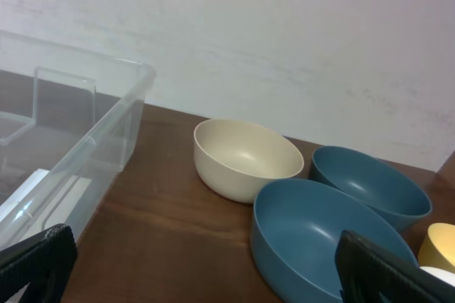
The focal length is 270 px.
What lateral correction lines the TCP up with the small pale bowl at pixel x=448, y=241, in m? Probably 0.322 m to the right.
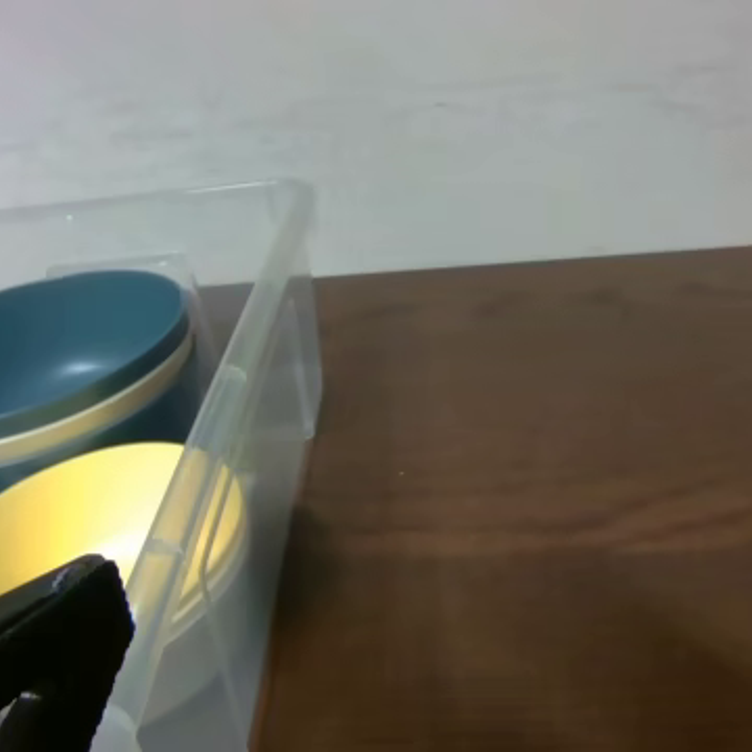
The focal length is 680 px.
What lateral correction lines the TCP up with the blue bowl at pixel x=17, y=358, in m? Probably 0.253 m to the left.
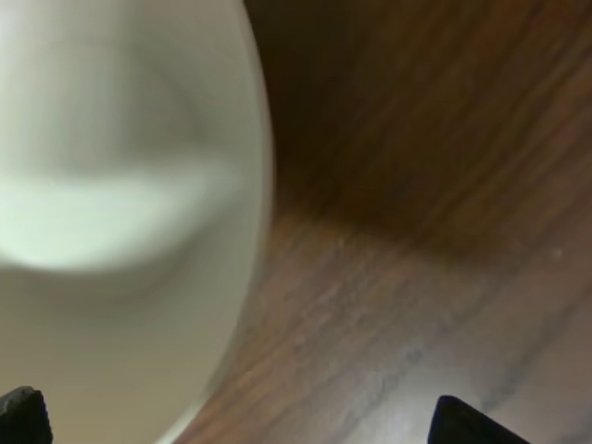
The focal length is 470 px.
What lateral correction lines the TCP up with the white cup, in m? Probably 0.080 m to the left.
